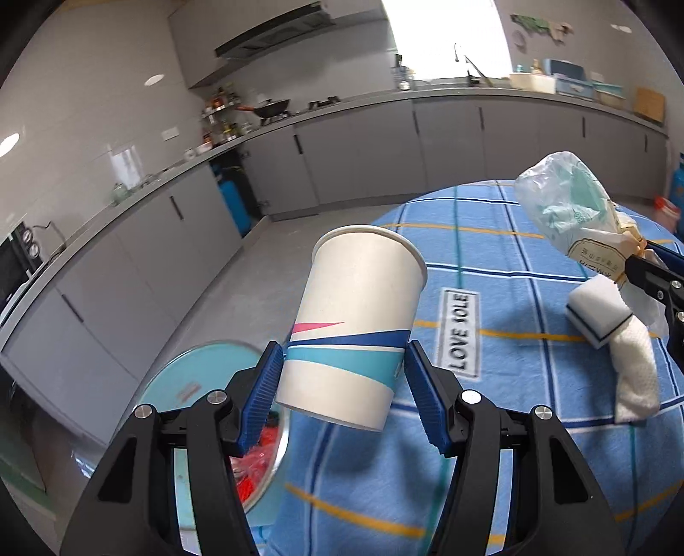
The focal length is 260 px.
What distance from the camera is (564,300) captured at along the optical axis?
195 mm

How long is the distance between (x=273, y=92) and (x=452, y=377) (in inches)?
103.89

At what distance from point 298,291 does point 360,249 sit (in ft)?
4.156

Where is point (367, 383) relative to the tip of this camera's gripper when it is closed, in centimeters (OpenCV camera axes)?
(1.0, 0.7, -3.0)

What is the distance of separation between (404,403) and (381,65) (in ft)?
7.814

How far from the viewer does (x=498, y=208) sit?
0.338 metres

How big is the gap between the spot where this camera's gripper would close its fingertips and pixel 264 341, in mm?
1096

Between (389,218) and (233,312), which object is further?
(233,312)

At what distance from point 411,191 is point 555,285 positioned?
5.613 feet

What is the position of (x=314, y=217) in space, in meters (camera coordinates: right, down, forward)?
(-0.225, -0.503, 2.050)

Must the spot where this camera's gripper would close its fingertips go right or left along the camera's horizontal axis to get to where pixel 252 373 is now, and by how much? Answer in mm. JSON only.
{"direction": "left", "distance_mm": 33}

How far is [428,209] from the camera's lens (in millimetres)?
372

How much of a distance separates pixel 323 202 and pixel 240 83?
5.140ft

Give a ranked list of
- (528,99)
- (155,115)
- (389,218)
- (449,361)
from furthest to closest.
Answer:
(155,115) > (528,99) > (389,218) > (449,361)

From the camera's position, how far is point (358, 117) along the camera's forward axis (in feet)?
4.915

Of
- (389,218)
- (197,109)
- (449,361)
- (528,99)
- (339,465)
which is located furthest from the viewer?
(197,109)

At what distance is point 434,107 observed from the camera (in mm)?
1333

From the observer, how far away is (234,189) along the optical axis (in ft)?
6.081

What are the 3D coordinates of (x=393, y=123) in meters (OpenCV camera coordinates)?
(0.330, -1.024, 1.477)

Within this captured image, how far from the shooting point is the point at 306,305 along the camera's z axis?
12.2 cm

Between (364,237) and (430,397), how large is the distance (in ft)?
0.257

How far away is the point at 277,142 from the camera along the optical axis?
1720 mm

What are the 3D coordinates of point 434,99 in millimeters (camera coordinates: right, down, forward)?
(574, -1142, 1298)

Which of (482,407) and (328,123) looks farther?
(328,123)

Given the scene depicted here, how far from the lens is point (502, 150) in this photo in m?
1.380

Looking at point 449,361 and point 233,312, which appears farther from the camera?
point 233,312

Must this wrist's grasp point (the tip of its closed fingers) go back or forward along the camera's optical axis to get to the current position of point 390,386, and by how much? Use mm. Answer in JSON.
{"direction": "back", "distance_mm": 21}
